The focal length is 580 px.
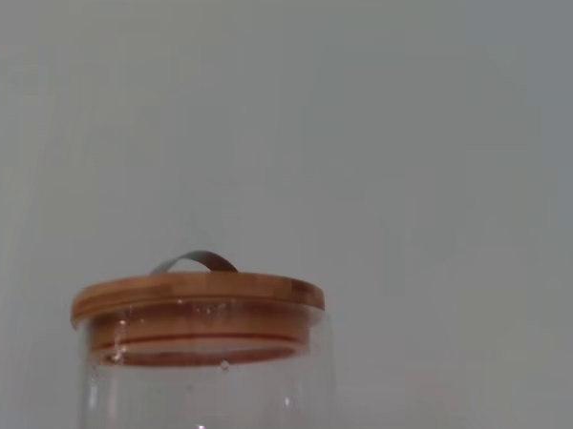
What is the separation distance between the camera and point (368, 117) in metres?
0.45

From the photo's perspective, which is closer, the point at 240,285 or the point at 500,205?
the point at 240,285

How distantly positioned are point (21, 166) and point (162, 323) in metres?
0.25

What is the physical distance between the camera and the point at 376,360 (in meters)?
0.44

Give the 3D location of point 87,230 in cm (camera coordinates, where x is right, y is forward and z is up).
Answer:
(-15.9, 46.6, -1.3)

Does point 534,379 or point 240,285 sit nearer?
point 240,285

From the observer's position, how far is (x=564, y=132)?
40.1cm

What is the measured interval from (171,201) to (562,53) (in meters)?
0.31

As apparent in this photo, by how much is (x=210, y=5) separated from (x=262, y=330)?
30.4cm

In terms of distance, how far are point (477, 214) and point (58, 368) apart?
0.33 metres

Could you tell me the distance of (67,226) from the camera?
0.46m

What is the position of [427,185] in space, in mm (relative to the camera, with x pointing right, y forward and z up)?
(105, 429, 22)

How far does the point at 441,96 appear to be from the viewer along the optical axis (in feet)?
1.40

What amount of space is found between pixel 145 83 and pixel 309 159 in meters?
0.15

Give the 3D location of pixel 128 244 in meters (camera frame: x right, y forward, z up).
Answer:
(-0.127, 0.468, -0.024)

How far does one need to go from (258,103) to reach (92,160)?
0.472 feet

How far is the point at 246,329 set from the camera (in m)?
0.29

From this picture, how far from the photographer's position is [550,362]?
15.75 inches

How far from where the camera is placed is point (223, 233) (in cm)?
46.2

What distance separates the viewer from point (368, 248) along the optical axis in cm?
44.6

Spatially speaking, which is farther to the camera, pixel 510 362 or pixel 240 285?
pixel 510 362
